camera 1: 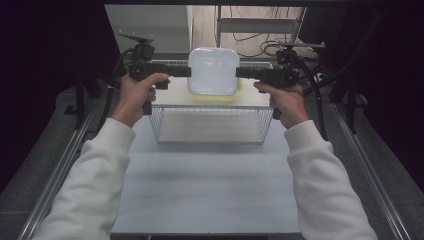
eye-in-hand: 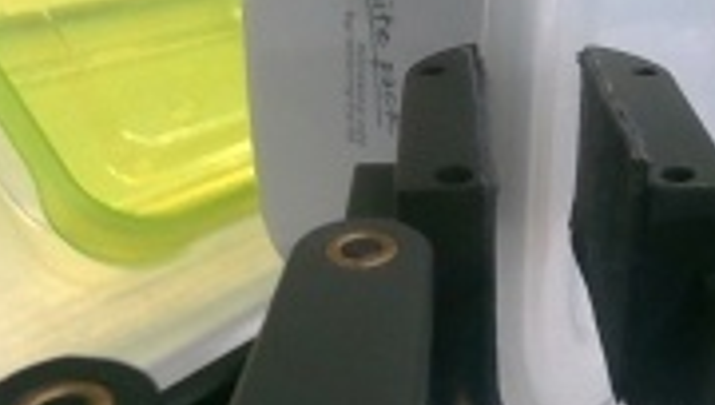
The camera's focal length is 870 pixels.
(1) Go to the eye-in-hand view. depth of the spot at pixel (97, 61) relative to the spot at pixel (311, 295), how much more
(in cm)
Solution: 20.0 cm
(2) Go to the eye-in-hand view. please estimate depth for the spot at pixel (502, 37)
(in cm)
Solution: 10.8 cm
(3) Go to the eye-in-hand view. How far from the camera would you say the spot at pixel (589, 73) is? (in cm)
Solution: 9.9 cm
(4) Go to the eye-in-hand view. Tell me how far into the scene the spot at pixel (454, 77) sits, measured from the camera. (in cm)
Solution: 9.9 cm
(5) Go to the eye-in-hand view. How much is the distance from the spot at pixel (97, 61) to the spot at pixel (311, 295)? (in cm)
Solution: 21.9 cm
